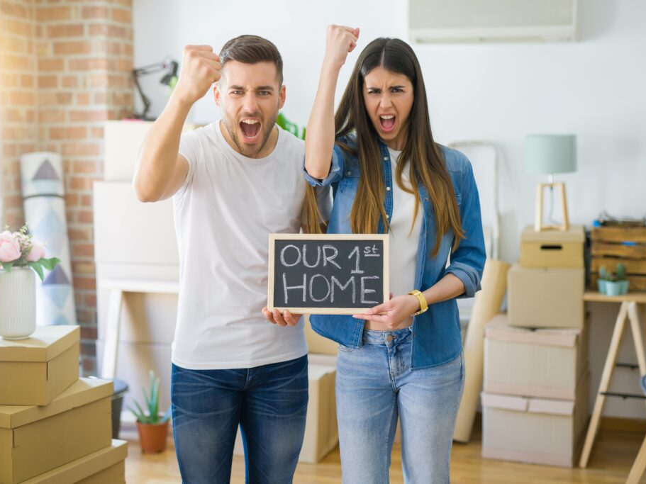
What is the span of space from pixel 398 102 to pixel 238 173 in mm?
412

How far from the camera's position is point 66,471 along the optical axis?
2514 millimetres

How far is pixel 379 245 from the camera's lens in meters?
1.85

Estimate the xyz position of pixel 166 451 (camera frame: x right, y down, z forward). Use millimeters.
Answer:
(-735, 988, 3836)

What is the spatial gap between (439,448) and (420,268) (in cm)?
42

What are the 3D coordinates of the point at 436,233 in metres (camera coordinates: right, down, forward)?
(0.27, -0.02, 1.92)

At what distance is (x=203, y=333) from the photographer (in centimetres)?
192

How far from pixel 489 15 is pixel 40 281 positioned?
263cm

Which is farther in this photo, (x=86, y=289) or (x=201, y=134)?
(x=86, y=289)

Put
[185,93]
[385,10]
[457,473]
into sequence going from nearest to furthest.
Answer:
[185,93] → [457,473] → [385,10]

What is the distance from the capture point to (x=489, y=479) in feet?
11.5

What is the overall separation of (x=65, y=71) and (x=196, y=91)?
2.90m

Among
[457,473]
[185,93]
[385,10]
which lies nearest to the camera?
[185,93]

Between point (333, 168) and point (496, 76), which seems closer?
point (333, 168)

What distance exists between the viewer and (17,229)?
421 centimetres

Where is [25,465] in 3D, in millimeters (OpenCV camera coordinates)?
(-882, 663, 2418)

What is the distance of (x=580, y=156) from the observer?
4066mm

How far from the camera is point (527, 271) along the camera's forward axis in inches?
144

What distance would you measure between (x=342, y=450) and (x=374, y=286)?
410 mm

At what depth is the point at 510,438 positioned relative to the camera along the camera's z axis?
371 cm

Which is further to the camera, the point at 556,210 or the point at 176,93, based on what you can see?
the point at 556,210

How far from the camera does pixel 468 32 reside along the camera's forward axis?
4.00 meters

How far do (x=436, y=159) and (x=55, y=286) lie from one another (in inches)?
108
